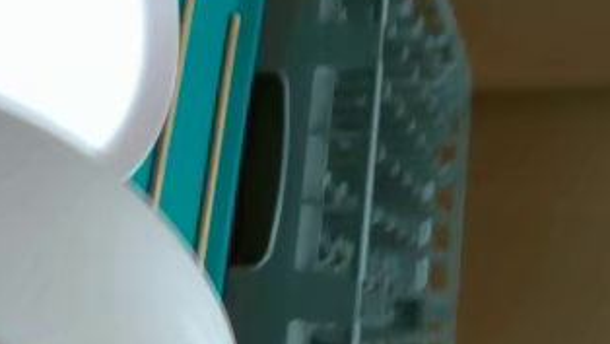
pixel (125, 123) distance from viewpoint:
33 cm.
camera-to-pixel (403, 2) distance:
69 cm.
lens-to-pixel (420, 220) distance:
87 cm.
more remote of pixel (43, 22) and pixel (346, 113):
Pixel (346, 113).
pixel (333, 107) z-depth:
48 cm.
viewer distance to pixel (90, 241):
7 cm.
